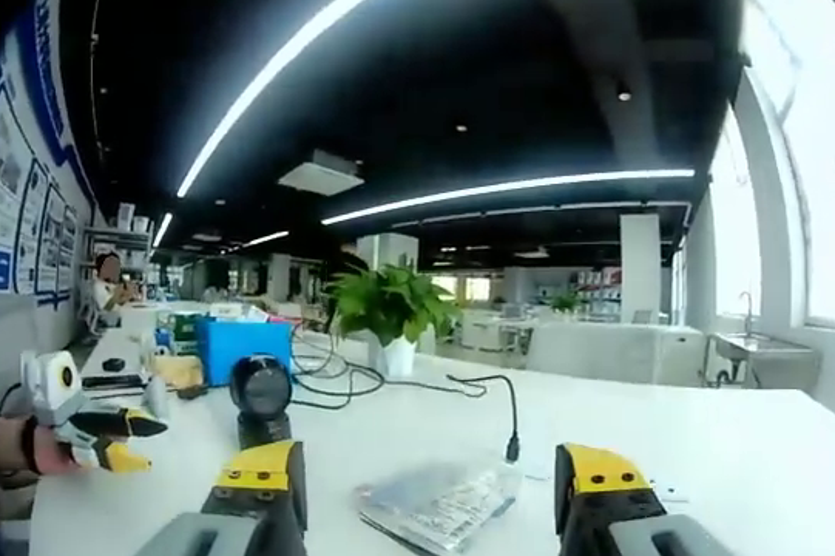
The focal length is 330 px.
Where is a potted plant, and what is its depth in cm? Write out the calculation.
Position in the image: (378, 315)
Edges: (345, 273), (419, 337)
Apparent span = sqrt((419 - 345)**2 + (337 - 273)**2) = 98 px
Physical span ~ 26.6 cm
Depth = focal length * physical span / apparent span = 330 * 26.6 / 98 = 89.6 cm
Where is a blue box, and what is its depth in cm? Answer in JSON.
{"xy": [240, 346], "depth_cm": 62.7}
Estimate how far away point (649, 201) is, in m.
4.133
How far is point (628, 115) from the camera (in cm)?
236.4
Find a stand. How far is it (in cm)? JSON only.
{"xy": [260, 393], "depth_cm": 36.8}
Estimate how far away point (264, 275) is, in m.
5.369
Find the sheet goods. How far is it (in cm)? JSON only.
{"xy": [437, 499], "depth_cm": 29.5}
